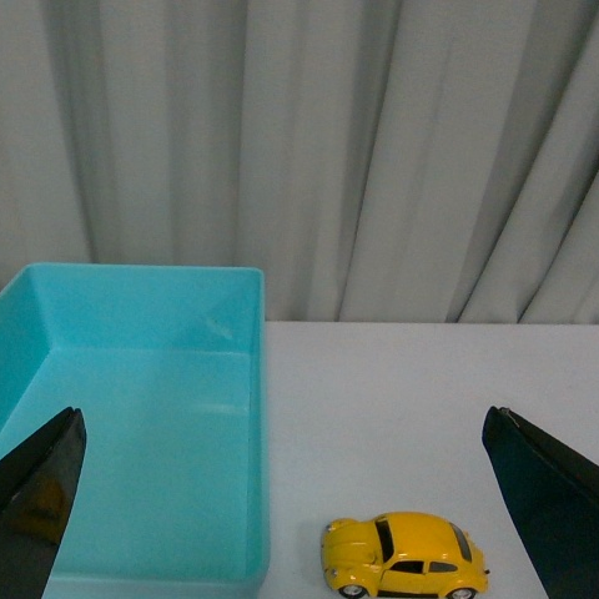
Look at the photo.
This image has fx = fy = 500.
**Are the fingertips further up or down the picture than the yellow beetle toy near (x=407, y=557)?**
Up.

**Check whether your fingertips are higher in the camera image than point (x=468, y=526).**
Yes.

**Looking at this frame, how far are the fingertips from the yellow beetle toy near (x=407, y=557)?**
About 10.3 in.

